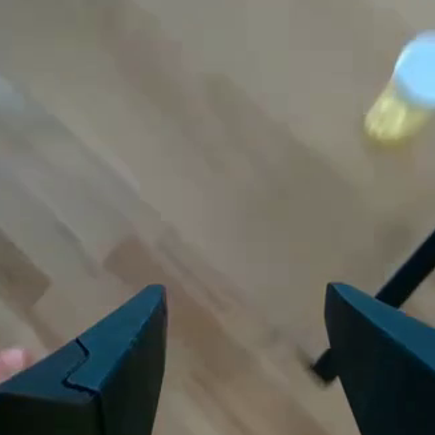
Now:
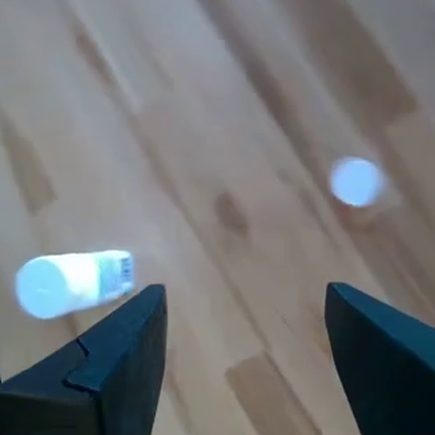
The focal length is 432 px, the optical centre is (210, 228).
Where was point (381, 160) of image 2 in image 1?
[33, 332]
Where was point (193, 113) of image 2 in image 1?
out of view
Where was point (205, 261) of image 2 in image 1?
out of view
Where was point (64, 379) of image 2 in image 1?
on the gripper
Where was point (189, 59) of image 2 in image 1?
out of view
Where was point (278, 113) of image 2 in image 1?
out of view
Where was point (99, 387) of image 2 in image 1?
on the gripper
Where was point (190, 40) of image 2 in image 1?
out of view
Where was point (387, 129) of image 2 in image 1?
[33, 307]
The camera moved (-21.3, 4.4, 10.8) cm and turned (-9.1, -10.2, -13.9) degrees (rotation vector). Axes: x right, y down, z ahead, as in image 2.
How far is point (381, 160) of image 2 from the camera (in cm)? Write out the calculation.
Same point in image 1: (33, 332)
Lens distortion: small
Without the rotation = (33, 332) rotated by (9.1, 10.2, 13.9) degrees = (109, 225)
Disparity in x = 109 − 381 = -272 px
Pixels from centre = 109 − 210 = -101 px
Depth = (focal length × move right − pixels from centre × move ahead) / disparity = (432 × (-21.3) − (-101) × 10.8) / (-272) = (-9201.6 − (-1090.8)) / (-272) = -8110.8 / (-272) = 29.8 cm
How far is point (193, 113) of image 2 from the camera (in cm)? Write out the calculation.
Same point in image 1: out of view, so can't triangulate
Estimated depth ≈ 33.0 cm
